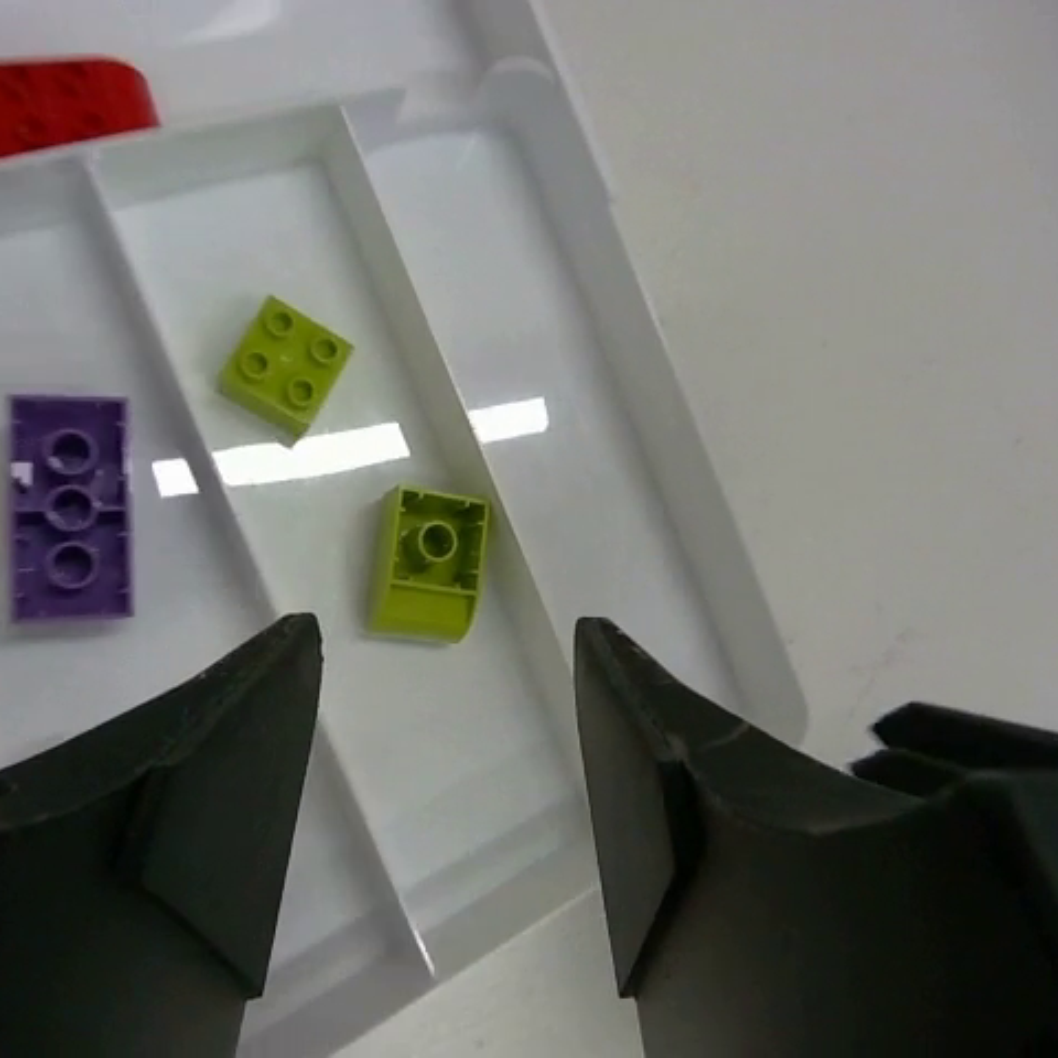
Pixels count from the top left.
- With the printed purple brick seen at 69,439 as the goal, is the required motion of the white tray seen at 430,214 to the left or to the right in the image?
- Left.
- Using the white tray seen at 430,214 as the anchor, which vertical direction in the image is the printed purple brick seen at 69,439? Answer up or down.
- Down.
